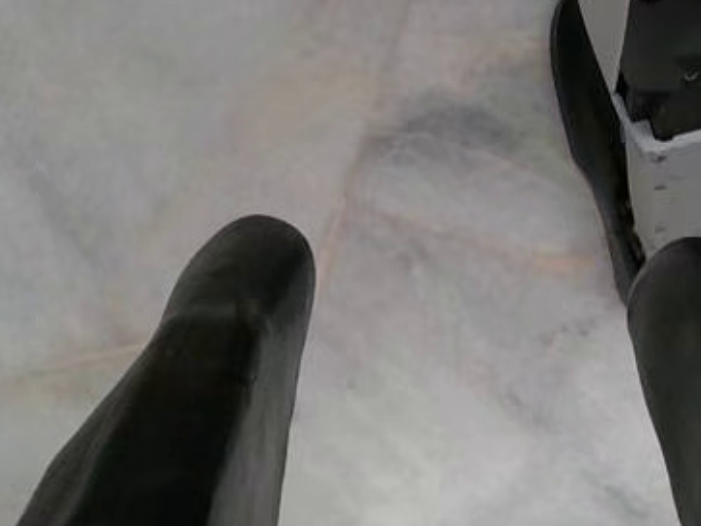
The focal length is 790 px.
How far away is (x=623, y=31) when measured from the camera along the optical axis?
0.206 meters

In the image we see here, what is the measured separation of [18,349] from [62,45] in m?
0.205

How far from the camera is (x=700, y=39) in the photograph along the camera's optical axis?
200mm

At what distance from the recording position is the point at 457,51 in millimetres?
451

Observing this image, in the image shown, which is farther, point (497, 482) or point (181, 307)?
point (497, 482)

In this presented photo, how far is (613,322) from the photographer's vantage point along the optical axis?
0.477 metres

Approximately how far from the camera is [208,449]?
6.2 centimetres

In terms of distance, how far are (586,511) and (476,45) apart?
0.303 metres

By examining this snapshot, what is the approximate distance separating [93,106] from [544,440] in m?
0.353

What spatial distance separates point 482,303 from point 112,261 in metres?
0.239

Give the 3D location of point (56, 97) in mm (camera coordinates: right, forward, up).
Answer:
(-183, 504, 104)

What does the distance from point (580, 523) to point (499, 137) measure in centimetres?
25.4

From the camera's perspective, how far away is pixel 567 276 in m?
0.476

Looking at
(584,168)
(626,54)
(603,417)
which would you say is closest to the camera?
(626,54)

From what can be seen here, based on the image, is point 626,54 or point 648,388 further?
point 626,54

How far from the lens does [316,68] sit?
0.468 m

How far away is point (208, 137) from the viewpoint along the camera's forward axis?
49.0 cm

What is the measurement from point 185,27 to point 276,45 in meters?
0.056

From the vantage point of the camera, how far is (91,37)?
48.9cm

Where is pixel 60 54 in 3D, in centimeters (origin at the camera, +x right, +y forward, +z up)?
(-17.8, 49.6, 12.9)

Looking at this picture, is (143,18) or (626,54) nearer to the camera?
(626,54)

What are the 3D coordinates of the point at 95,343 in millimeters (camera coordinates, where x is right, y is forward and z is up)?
(-168, 537, -53)

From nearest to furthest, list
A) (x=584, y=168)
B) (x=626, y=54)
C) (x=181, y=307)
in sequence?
1. (x=181, y=307)
2. (x=626, y=54)
3. (x=584, y=168)
